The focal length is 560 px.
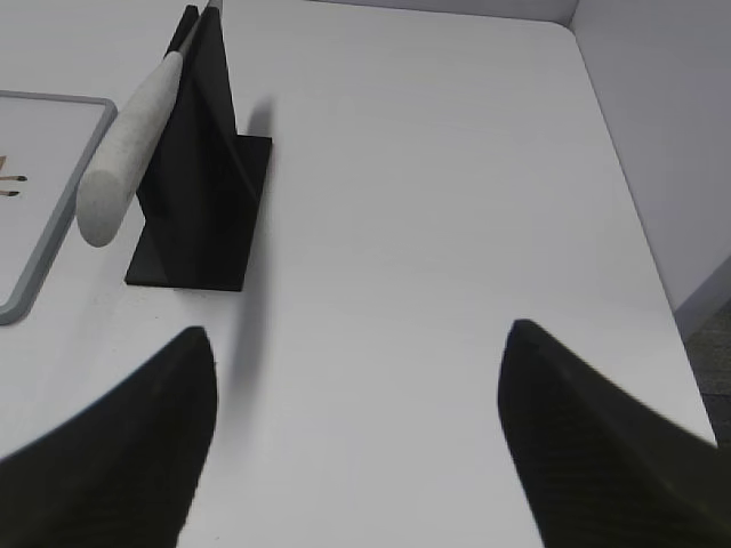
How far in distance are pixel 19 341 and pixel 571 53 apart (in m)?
0.56

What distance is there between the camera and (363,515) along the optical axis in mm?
304

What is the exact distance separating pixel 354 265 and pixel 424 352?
8.2 cm

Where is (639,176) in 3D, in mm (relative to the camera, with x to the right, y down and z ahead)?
(222, -63, 462)

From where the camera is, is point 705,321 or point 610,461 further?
point 705,321

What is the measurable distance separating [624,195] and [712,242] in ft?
0.36

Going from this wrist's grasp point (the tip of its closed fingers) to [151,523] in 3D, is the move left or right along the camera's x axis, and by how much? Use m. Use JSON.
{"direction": "left", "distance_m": 0.031}

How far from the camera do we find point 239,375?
0.35 meters

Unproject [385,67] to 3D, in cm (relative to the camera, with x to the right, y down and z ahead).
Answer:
(1.7, -18.2, 55.2)

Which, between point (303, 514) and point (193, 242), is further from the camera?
point (193, 242)

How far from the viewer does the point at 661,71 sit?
17.29 inches

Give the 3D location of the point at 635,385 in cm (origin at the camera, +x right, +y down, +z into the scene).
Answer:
(17.2, 8.5, 36.4)

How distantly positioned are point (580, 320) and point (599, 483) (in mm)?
334

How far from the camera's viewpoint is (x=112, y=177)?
234mm

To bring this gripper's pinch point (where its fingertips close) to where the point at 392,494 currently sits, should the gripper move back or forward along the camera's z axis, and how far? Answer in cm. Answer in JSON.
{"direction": "forward", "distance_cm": 19.0}

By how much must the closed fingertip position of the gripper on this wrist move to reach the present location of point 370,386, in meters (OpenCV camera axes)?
(0.003, 0.058, 0.228)

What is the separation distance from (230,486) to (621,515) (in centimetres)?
27.6

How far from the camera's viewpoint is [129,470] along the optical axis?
77mm

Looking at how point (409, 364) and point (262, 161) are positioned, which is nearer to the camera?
point (409, 364)

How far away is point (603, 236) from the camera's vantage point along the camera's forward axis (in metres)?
0.44

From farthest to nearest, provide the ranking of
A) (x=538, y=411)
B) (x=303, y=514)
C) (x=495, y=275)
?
(x=495, y=275), (x=303, y=514), (x=538, y=411)

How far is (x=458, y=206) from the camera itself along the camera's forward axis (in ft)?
1.47

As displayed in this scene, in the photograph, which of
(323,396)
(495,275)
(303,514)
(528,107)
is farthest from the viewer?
(528,107)

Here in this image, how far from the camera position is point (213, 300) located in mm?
378

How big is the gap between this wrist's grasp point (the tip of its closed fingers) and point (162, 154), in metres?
0.22

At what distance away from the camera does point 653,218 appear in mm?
437

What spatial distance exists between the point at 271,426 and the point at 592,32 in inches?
19.45
